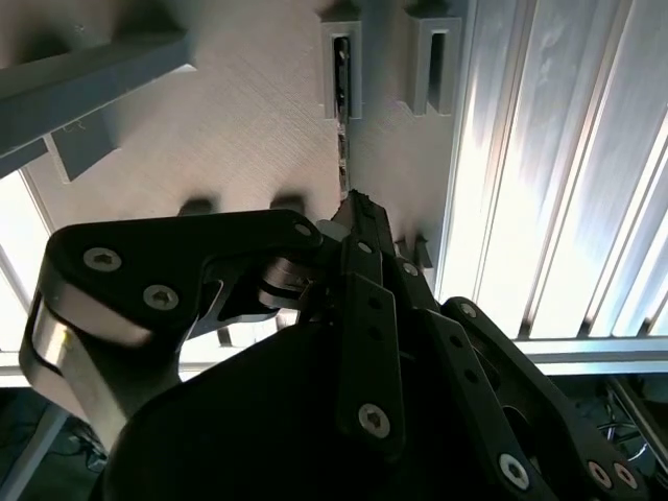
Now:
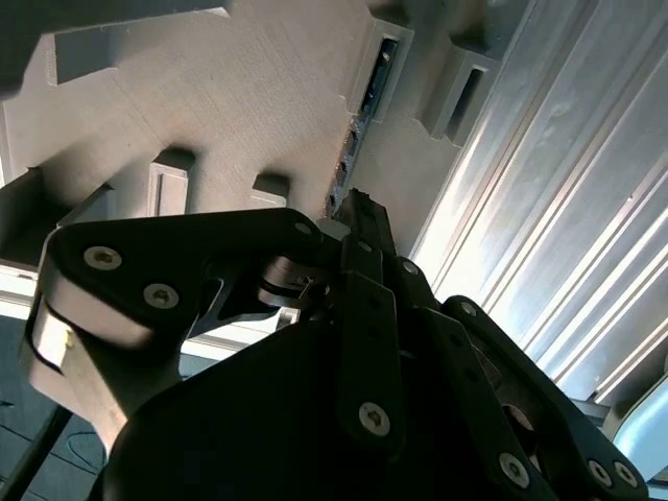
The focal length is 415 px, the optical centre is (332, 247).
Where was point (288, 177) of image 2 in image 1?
[300, 196]
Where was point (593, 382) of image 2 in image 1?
out of view
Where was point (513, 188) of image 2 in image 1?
[528, 134]
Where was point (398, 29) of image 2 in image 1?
[345, 25]
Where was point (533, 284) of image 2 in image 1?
[589, 226]
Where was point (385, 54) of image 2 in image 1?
[341, 53]
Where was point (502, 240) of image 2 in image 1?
[537, 191]
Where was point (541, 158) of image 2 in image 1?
[548, 94]
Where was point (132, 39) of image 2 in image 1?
[124, 119]
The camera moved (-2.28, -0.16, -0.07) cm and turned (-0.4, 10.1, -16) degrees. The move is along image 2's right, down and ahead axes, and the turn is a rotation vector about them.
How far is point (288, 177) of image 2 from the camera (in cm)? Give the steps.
In image 1: (300, 196)
Lens distortion: small
With the camera's turn undone = (300, 196) rotated by (0.4, -10.1, 16) degrees = (242, 174)
Disparity in x = 242 - 288 = -46 px
Pixels from centre = 242 - 332 = -90 px
Depth = (focal length * move right - pixels from centre * move ahead) / disparity = (415 * (-2.28) - (-90) * (-0.07)) / (-46) = (-946.2 - 6.3) / (-46) = -952.5 / (-46) = 20.7 cm
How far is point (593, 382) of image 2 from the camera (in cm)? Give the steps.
In image 1: out of view, so can't triangulate
Estimated depth: about 29.5 cm
